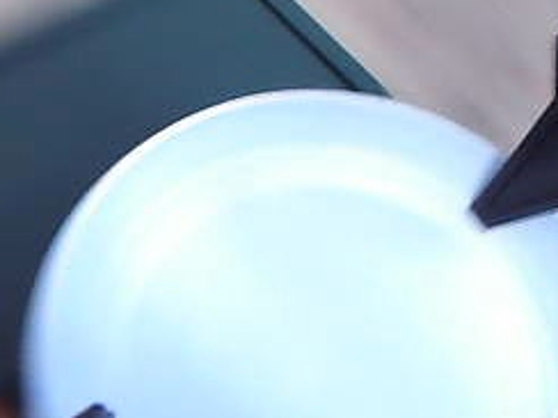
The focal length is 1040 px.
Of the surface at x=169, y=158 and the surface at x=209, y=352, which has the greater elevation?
the surface at x=169, y=158
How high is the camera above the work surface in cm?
41.8 centimeters
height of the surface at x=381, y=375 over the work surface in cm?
10.9 centimeters
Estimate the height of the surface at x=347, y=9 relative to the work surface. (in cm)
0.0 centimeters
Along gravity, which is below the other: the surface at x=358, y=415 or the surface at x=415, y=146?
the surface at x=358, y=415
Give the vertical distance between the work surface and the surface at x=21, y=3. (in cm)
0.0 centimeters
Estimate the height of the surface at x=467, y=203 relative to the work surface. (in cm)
12.2 centimeters
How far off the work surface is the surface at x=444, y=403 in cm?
10.7 centimeters
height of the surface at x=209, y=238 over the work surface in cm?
12.2 centimeters
